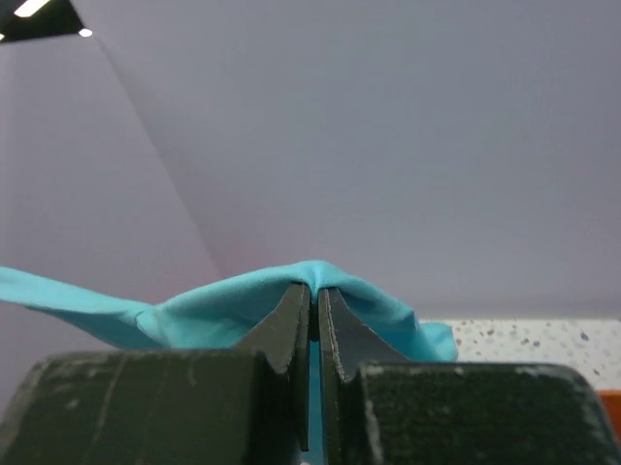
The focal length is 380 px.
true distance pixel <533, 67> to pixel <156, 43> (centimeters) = 81
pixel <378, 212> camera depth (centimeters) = 90
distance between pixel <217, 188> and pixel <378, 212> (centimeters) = 46
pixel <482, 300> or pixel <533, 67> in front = pixel <533, 67>
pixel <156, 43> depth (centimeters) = 89
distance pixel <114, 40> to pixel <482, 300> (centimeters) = 111
